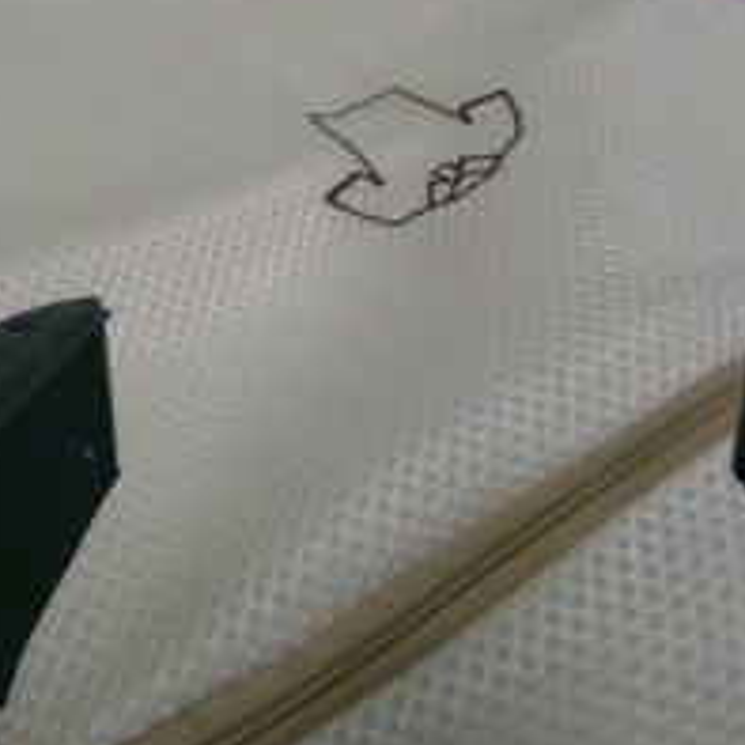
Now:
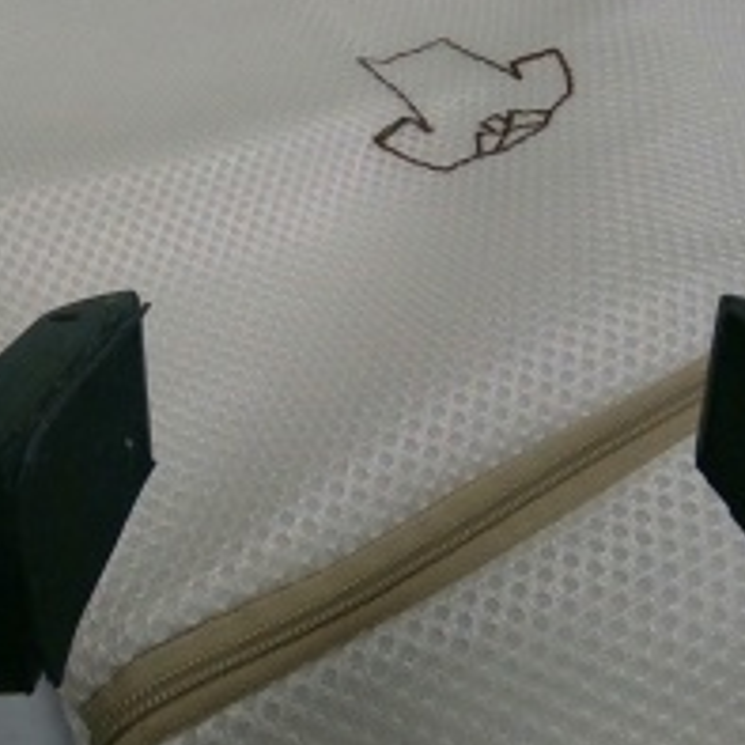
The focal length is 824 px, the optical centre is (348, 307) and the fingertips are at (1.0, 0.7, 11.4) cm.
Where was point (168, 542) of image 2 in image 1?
[115, 644]
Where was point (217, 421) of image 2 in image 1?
[170, 507]
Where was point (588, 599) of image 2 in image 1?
[599, 640]
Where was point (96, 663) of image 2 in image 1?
out of view
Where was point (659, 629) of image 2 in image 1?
[675, 665]
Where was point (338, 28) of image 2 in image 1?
[289, 85]
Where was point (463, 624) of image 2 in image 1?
[474, 676]
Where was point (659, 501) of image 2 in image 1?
[663, 531]
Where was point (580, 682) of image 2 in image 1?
[600, 728]
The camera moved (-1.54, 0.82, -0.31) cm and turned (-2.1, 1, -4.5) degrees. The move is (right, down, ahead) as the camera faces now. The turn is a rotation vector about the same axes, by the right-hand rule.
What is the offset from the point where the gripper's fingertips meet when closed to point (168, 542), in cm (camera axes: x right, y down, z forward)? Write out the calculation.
In image 1: (115, 644)
Lens distortion: small
Corrected for the turn = (115, 644) rotated by (2.1, -1, 4.5) degrees = (78, 591)
Parallax in x = 78 - 168 = -90 px
Pixels from centre = 78 - 348 = -270 px
Depth = (focal length × move right - pixels from centre × move ahead) / parallax = (824 × (-1.54) - (-270) × (-0.31)) / (-90) = (-1268.96 - 83.7) / (-90) = -1352.66 / (-90) = 15.0 cm
Right of the camera = (x - centre x) × depth / focal length = (168 - 348) × 15.0 / 824 = -3.3 cm
Down from the camera = (y - centre y) × depth / focal length = (542 - 307) × 15.0 / 824 = 4.3 cm
Offset = (right, down, depth) - fingertips = (-3.3, 4.3, 15.0) - (1.0, 0.7, 11.4) = (-4.3, 3.6, 3.6) cm
If I closed now, would that point be between the fingertips? no
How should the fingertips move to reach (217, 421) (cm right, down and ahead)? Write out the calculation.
In image 1: (170, 507)
Lens distortion: small
Corrected for the turn = (170, 507) rotated by (2.1, -1, 4.5) degrees = (142, 461)
Parallax in x = 142 - 217 = -75 px
Pixels from centre = 142 - 348 = -206 px
Depth = (focal length × move right - pixels from centre × move ahead) / parallax = (824 × (-1.54) - (-206) × (-0.31)) / (-75) = (-1268.96 - 63.86) / (-75) = -1332.82 / (-75) = 17.8 cm
Right of the camera = (x - centre x) × depth / focal length = (217 - 348) × 17.8 / 824 = -2.8 cm
Down from the camera = (y - centre y) × depth / focal length = (421 - 307) × 17.8 / 824 = 2.5 cm
Offset = (right, down, depth) - fingertips = (-2.8, 2.5, 17.8) - (1.0, 0.7, 11.4) = (-3.8, 1.8, 6.4) cm
If I closed now, would that point be between the fingertips? no
